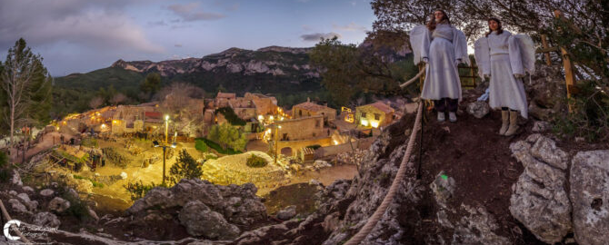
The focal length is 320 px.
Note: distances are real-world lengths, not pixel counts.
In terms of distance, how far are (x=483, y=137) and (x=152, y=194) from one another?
26.3 feet

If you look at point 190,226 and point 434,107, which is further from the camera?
point 190,226

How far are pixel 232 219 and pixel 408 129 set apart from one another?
5604 mm

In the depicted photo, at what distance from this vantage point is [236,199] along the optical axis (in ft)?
31.6

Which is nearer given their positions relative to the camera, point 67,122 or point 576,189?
point 576,189

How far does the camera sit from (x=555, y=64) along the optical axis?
6.72 meters

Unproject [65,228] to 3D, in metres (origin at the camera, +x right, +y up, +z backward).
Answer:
(-5.33, -2.37, -7.33)

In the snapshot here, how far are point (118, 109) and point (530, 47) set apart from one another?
39.9 meters

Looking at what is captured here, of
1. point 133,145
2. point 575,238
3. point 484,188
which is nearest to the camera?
point 575,238

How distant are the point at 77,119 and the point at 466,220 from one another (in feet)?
133

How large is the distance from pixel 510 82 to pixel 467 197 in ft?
7.25

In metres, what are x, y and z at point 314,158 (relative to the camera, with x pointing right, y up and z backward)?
(0.74, -2.76, -24.93)

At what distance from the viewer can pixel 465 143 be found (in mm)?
4786

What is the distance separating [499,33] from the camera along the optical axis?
5.08 meters

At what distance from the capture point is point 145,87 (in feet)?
201

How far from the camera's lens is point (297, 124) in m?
30.3

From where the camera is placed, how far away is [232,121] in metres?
37.0

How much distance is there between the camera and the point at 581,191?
317 cm

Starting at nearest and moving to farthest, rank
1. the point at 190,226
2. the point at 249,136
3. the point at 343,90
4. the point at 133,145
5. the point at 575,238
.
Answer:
the point at 575,238 < the point at 190,226 < the point at 343,90 < the point at 133,145 < the point at 249,136

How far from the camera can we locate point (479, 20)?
32.5ft

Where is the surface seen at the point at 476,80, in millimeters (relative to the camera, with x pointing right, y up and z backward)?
(4660, 1143, -8709)

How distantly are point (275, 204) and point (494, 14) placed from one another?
9989 mm

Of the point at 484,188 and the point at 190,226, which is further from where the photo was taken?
the point at 190,226
